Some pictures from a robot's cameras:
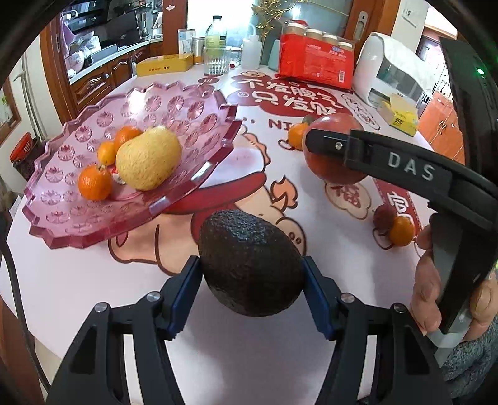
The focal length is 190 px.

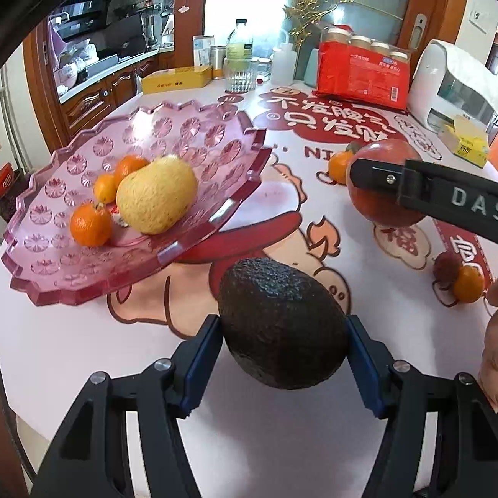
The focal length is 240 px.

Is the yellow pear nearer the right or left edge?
left
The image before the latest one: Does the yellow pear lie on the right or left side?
left
